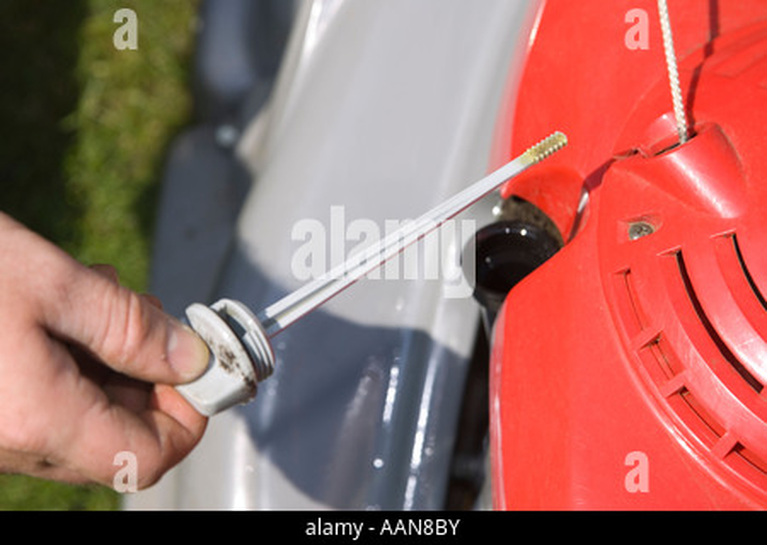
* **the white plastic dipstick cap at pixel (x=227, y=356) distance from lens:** 19.5 in
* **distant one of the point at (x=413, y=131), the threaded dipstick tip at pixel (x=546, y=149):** the point at (x=413, y=131)
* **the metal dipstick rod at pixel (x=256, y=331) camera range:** 19.2 in
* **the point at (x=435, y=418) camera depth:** 23.8 in
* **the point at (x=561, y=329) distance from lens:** 20.0 in
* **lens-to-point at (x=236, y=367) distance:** 19.4 in
